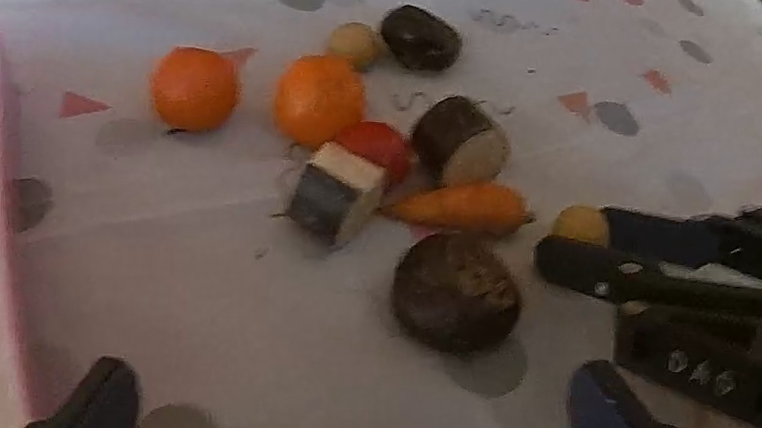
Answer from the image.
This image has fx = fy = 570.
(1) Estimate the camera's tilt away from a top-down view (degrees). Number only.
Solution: 42
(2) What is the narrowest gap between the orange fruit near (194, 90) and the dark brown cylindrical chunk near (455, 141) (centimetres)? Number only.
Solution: 7.5
